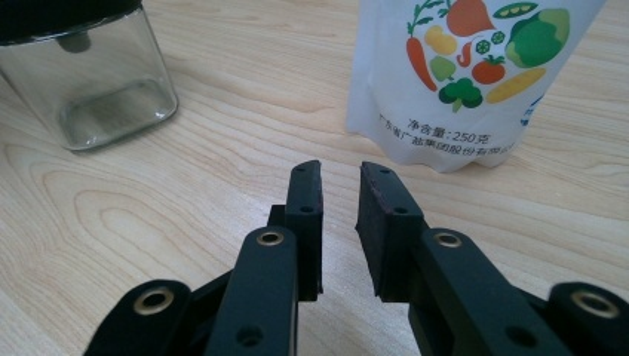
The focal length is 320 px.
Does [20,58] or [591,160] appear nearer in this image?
[20,58]

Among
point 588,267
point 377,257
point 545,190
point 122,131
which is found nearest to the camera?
point 377,257

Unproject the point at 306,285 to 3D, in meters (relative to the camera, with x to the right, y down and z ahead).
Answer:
(-0.002, 0.027, 0.080)

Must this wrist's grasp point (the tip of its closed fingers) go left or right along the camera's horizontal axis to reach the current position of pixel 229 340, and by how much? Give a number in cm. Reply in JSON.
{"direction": "left", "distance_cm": 2.1}

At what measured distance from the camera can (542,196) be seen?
0.505 feet

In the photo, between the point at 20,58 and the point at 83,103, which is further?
the point at 83,103

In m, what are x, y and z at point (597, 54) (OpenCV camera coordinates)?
(0.216, -0.094, 0.244)

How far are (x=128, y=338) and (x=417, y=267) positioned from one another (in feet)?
0.186

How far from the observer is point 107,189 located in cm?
16.6

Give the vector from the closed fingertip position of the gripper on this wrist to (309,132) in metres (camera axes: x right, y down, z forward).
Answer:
(-0.012, -0.033, 0.079)

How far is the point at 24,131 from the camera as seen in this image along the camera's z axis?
20.3 centimetres

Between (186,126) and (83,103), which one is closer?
(83,103)

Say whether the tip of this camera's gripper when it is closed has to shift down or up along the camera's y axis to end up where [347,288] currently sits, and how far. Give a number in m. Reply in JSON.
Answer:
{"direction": "down", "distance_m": 0.037}

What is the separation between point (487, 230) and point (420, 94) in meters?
0.067

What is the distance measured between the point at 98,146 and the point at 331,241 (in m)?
0.150

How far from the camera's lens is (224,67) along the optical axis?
0.819 ft

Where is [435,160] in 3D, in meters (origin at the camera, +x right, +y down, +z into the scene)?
(0.061, -0.008, 0.161)

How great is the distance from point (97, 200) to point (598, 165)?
25.8cm

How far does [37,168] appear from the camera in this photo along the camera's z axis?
17.9 centimetres

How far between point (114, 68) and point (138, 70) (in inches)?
0.46

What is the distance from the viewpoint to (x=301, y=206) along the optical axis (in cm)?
7.9

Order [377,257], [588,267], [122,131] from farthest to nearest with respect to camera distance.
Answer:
[122,131] → [588,267] → [377,257]

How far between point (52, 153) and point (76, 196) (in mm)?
46

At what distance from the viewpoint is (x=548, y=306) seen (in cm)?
5.7

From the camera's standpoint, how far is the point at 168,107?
0.201 meters

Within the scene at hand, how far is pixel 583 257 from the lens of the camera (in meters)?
0.132

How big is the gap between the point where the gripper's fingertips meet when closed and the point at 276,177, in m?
0.063
